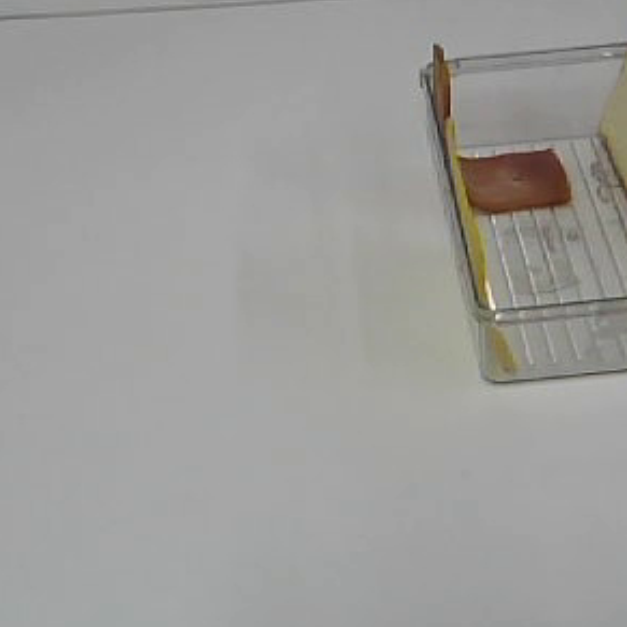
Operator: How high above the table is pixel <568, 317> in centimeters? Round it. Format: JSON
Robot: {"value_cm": 4}
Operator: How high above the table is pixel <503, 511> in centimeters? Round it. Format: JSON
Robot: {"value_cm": 0}
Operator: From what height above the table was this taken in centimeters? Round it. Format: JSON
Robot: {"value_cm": 35}
